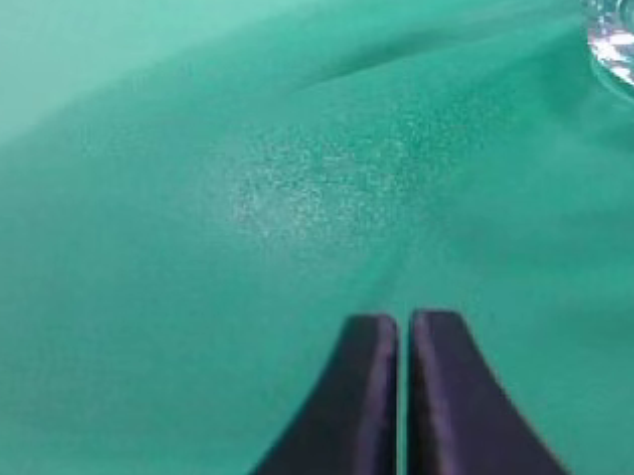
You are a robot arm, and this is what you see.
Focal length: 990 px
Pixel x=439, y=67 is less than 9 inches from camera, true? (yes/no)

no

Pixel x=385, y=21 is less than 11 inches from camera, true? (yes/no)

no

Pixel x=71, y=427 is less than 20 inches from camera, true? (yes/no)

yes

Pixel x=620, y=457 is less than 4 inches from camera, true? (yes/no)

no

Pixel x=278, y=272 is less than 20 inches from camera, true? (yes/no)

yes

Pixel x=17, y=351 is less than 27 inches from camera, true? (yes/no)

yes

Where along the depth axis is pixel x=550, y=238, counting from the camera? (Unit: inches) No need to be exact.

approx. 11 inches

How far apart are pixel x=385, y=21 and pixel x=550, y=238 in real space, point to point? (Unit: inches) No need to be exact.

approx. 5 inches

